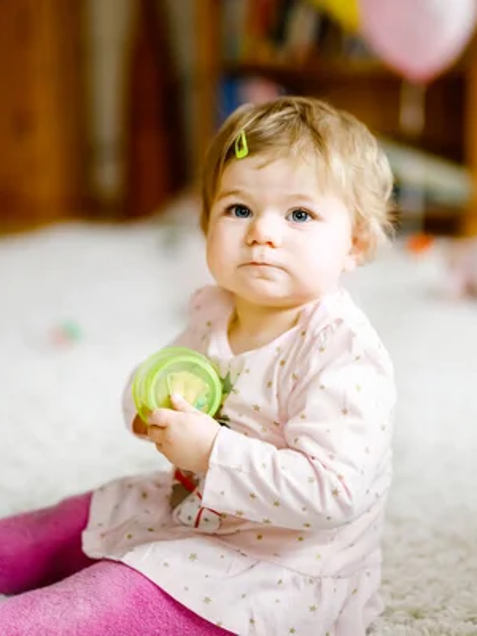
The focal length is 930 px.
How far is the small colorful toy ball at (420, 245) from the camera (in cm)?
270.1
